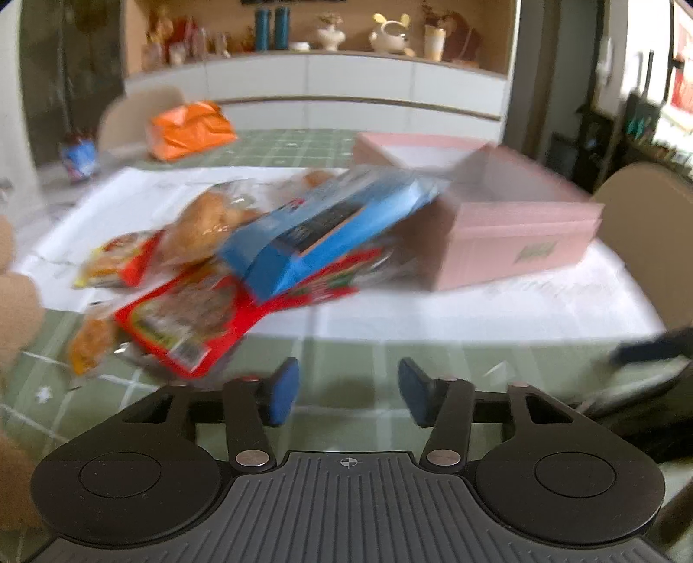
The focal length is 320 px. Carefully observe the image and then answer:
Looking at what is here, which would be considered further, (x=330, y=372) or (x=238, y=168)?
(x=238, y=168)

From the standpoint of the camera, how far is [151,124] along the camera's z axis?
1.334 feet

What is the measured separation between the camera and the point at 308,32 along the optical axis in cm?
112.6

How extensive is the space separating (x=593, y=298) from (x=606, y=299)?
1.8cm

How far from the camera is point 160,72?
3.226 feet

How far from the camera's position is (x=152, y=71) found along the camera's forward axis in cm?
97.8

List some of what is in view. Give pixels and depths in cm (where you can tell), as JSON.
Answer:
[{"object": "red packet", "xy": [186, 316], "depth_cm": 17.0}, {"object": "jar", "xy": [80, 158]}, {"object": "orange bag", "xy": [186, 130], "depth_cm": 45.2}, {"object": "long blue packet", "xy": [321, 230], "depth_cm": 17.6}, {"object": "open pink box", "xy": [511, 234], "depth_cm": 21.2}, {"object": "bread bun packet", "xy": [204, 225], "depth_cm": 21.9}]

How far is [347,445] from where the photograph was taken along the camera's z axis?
0.141m

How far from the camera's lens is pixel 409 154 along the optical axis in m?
0.366

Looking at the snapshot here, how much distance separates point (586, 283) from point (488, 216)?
0.522ft

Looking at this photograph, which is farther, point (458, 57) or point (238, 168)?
point (458, 57)

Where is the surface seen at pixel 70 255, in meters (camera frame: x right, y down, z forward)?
(-0.285, -0.031, 0.242)

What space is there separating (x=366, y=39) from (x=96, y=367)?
5.048 feet

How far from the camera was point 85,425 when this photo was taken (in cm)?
12.4

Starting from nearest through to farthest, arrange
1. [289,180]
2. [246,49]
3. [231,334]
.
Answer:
[231,334] → [289,180] → [246,49]

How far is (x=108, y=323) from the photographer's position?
0.549 ft

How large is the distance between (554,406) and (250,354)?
0.156 metres

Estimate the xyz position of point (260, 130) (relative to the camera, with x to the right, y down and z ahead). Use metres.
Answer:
(-0.177, -0.316, 0.592)
